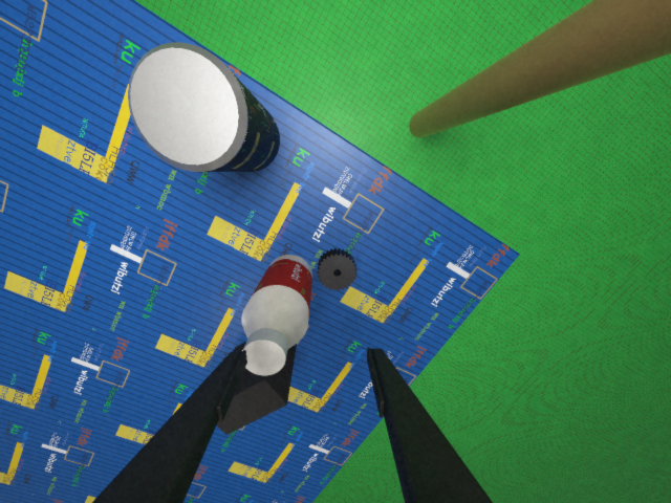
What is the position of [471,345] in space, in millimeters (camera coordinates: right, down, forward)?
(665, 460, 1214)

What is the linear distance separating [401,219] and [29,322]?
0.471 m

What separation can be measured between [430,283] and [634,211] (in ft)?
4.471

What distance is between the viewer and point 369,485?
4.927 feet

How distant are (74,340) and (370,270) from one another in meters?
0.387

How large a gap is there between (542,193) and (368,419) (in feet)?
3.648

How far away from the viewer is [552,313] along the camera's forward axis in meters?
1.180

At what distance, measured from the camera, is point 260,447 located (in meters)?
0.391

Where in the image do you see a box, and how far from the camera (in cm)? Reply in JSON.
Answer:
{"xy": [258, 395], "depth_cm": 23.8}

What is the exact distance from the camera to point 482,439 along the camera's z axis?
1424 millimetres

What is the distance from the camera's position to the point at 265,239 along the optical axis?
0.288 m

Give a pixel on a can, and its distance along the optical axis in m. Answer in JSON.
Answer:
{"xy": [199, 112], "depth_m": 0.139}

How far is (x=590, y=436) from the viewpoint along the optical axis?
145.8 cm

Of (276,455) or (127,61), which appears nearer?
(127,61)

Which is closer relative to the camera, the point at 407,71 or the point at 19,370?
the point at 19,370

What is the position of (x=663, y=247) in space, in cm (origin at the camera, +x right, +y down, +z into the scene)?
(145.2, -1.6, 109.9)

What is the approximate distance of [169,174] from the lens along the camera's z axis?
26.2 centimetres

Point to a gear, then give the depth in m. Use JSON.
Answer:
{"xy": [337, 263], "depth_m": 0.278}

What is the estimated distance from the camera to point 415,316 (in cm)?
33.0

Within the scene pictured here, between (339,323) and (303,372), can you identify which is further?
(303,372)

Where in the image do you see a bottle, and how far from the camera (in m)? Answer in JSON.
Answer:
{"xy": [277, 313], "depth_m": 0.190}
